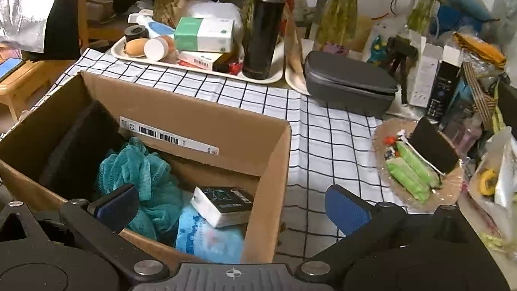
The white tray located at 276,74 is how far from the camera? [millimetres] About 672 mm
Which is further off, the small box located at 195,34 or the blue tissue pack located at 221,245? The small box
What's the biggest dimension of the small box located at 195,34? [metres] About 0.134 m
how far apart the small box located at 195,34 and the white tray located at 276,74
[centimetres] About 21.0 cm
